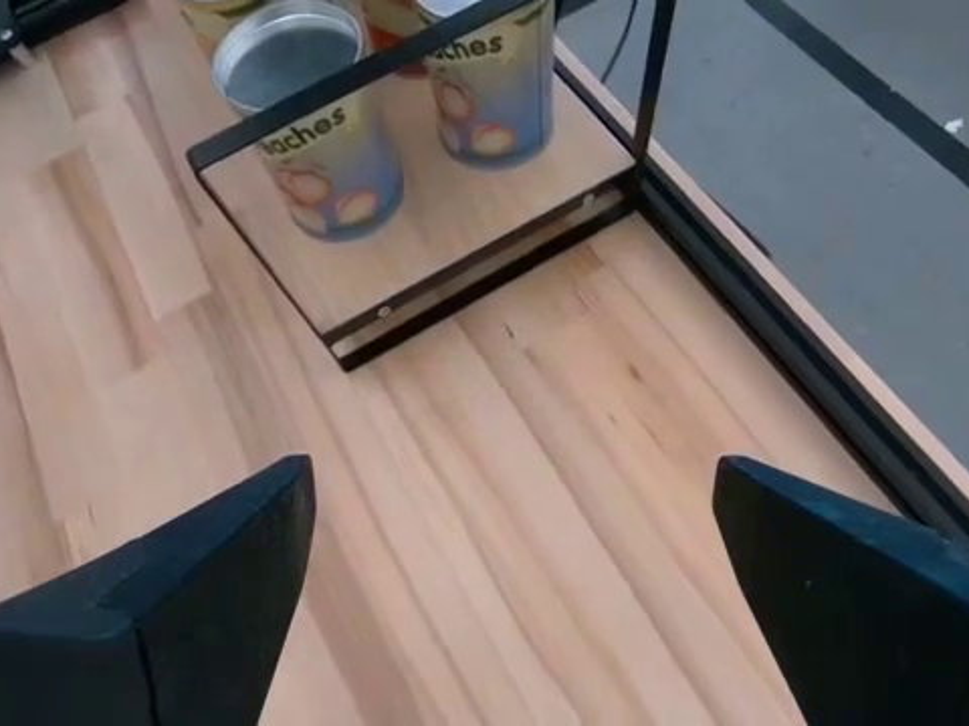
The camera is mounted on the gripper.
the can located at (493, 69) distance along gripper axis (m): 0.243
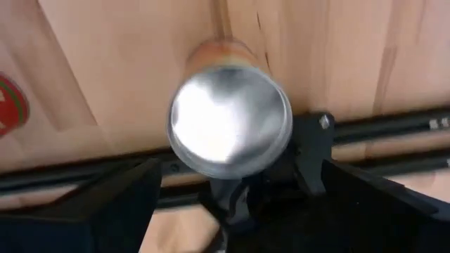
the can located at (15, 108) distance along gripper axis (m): 0.100
